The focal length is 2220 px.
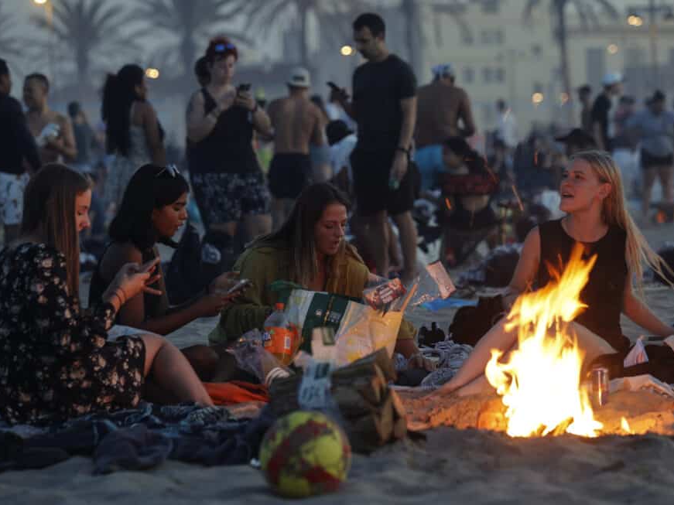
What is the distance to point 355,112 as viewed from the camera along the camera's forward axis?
17683 millimetres

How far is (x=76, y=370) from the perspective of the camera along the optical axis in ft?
30.1

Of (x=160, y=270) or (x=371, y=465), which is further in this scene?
(x=160, y=270)

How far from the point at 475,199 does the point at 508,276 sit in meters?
3.00

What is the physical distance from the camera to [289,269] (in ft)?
36.6

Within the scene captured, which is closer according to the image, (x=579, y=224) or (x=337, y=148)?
(x=579, y=224)

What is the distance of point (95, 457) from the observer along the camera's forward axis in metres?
8.12

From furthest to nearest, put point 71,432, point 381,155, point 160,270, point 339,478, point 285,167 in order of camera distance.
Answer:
point 285,167 > point 381,155 > point 160,270 > point 71,432 > point 339,478

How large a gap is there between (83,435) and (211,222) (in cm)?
874

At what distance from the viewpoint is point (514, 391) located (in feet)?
30.6

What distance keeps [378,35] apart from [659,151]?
42.1 ft

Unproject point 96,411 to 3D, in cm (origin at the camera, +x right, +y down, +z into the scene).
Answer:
(-102, 68, 940)

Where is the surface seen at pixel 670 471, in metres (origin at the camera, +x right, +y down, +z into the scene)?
(1.15, 0.76, 7.66)

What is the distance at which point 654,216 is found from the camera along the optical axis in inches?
1183

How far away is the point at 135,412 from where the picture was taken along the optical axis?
30.6ft

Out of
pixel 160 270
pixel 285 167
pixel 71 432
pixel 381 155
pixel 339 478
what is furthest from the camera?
pixel 285 167

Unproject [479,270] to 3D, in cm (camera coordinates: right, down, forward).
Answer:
(118, 15, 1843)

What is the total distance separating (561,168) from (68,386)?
64.8 ft

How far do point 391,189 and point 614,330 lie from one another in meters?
6.74

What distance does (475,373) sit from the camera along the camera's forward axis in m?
10.00

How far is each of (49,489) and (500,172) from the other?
20493 millimetres

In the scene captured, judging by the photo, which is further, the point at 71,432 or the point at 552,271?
the point at 552,271

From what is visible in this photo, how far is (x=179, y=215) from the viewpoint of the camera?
10412 millimetres
